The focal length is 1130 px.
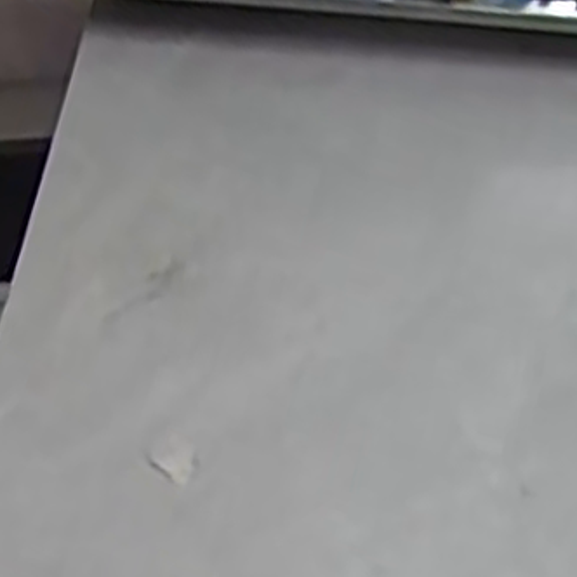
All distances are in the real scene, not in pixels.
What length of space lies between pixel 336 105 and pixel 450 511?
0.152 metres

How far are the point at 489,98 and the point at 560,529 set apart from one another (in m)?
0.152

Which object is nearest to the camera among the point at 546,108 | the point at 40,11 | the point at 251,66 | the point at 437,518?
the point at 437,518

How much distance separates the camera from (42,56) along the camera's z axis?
3.660 ft

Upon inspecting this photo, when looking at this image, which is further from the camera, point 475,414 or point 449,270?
point 449,270

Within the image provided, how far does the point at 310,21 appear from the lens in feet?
1.177

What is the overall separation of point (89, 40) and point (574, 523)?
0.239 m

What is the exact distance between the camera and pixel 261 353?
0.871 feet

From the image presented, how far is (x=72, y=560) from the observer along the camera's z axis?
0.738 feet

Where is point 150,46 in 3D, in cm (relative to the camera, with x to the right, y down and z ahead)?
(-4.5, -7.9, 37.6)

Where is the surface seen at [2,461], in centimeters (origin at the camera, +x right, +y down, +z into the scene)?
(-5.9, 3.6, 24.6)

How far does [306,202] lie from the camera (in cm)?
30.4

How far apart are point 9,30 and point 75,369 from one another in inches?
36.82

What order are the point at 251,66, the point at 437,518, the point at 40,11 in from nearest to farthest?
the point at 437,518
the point at 251,66
the point at 40,11

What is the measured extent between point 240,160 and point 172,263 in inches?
1.77

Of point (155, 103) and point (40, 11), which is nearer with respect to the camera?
point (155, 103)

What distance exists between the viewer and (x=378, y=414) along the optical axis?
24.5 cm

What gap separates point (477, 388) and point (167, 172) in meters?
0.120

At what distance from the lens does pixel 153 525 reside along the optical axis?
229 millimetres

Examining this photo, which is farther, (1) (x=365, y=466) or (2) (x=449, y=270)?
(2) (x=449, y=270)

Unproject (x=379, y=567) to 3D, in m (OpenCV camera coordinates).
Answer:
(0.018, 0.053, 0.216)

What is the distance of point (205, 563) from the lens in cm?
22.1

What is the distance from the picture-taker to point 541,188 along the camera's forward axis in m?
0.293
